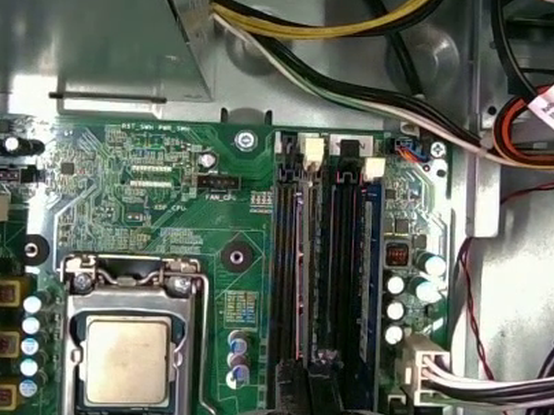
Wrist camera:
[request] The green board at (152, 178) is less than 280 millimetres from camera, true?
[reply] Yep
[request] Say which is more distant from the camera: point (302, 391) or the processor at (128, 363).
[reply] processor at (128, 363)
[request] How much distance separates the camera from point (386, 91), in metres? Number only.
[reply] 0.203
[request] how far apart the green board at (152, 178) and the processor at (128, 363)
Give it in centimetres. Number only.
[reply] 6.7
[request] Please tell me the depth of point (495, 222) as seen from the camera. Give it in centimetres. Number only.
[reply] 21.5
